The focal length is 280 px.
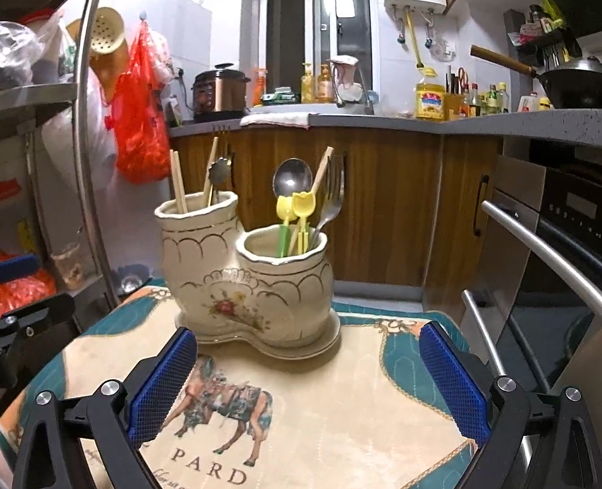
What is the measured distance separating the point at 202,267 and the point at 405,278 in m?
1.070

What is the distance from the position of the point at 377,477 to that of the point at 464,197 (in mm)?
746

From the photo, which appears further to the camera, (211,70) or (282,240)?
(211,70)

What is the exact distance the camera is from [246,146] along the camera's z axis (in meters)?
1.073

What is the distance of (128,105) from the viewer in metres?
0.731

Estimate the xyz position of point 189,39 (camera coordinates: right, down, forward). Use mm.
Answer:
(-618, -1127, 1124)

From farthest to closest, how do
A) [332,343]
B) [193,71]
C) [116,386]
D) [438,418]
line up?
[193,71], [332,343], [438,418], [116,386]

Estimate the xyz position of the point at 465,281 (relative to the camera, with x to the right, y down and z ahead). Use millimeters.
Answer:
(438, 97, 644)

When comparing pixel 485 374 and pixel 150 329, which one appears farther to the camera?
pixel 150 329

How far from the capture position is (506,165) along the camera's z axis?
1.395 ft

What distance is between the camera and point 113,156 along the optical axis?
0.720 metres

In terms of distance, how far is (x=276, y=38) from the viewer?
1458mm

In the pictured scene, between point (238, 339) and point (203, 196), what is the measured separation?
154mm

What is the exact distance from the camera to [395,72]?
4.196 ft

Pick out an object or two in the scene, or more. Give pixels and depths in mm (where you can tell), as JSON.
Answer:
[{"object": "oven handle", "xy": [579, 277]}, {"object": "spoon", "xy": [292, 177], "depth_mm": 278}]

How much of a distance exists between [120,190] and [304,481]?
109.9cm

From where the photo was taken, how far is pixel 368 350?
269mm

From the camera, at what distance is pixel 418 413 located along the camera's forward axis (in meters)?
0.189
